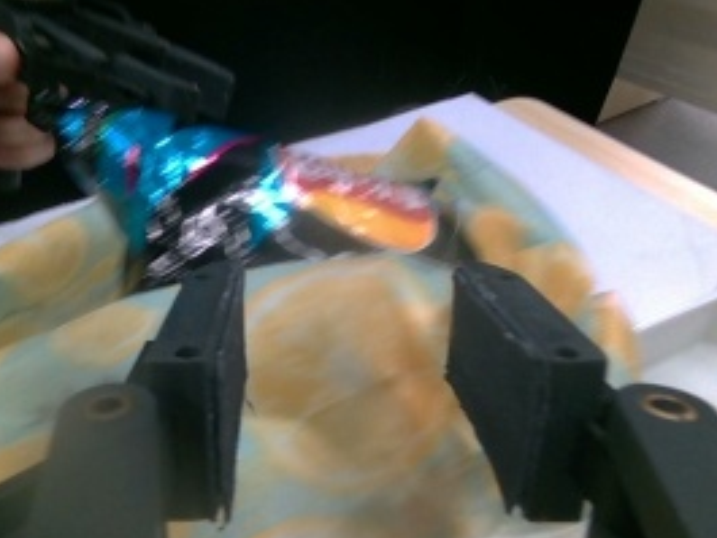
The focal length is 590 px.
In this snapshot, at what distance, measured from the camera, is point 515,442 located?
76 millimetres

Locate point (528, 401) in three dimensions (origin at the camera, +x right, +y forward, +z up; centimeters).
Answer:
(2.0, 7.1, -1.6)

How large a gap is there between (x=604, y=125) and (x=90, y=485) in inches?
84.15

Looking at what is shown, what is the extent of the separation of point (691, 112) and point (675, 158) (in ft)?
0.985

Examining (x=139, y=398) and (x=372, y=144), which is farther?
(x=372, y=144)

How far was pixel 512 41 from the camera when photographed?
4.777 feet

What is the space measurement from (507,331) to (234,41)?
4.385 feet

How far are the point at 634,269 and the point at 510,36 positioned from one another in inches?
47.37

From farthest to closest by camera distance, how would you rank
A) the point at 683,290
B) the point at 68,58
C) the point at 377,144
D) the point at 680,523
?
1. the point at 377,144
2. the point at 683,290
3. the point at 68,58
4. the point at 680,523

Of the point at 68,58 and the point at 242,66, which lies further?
the point at 242,66

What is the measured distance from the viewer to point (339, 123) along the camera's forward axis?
154.5cm

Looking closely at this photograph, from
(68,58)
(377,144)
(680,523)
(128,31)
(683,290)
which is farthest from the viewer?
(377,144)

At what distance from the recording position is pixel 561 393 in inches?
2.73

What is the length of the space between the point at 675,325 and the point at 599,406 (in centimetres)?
28.4

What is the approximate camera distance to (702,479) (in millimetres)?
54

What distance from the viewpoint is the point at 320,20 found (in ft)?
4.428

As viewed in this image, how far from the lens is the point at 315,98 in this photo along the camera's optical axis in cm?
146.5

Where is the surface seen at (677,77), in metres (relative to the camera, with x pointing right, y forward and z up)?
(0.777, 1.524, 0.472)

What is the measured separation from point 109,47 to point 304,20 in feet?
3.734

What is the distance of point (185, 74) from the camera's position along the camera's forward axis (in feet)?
0.943

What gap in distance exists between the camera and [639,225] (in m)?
0.440

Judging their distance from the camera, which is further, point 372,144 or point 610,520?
point 372,144

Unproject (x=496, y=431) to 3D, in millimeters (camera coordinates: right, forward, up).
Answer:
(18, 82, -22)
